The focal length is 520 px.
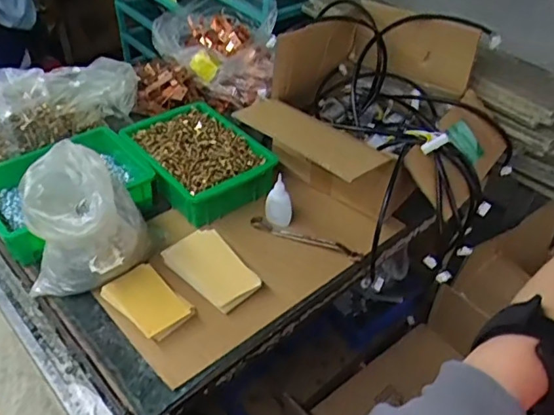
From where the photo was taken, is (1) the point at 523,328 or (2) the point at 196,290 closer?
(1) the point at 523,328

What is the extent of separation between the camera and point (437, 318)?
1.13 meters

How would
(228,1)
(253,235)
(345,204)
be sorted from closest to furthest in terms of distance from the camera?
(253,235)
(345,204)
(228,1)

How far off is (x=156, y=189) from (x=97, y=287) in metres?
0.21

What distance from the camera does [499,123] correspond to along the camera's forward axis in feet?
3.14

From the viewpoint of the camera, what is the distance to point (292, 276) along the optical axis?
0.78 meters

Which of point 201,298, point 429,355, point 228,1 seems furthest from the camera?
point 228,1

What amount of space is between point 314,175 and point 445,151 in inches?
9.15

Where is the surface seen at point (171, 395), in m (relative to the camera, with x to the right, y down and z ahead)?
(-0.128, 0.228, 0.632)

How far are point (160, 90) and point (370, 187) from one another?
19.21 inches

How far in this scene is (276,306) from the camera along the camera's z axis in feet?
2.45

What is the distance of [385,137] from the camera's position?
0.85 meters

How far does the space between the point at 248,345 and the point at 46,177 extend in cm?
34.6

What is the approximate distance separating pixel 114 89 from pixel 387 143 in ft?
1.75

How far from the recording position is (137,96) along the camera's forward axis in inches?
41.88

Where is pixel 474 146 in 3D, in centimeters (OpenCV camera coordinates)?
(33.2, -10.2, 87.5)

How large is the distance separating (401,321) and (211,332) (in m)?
0.71

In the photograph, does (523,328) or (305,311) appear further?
(305,311)

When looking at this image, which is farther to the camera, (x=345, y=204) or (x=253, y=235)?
(x=345, y=204)

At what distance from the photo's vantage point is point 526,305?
0.31 m

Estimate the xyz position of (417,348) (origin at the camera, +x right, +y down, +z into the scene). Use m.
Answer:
(0.307, 0.308, 1.137)

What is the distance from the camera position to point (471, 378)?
0.27 meters

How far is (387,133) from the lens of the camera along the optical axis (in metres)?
0.84
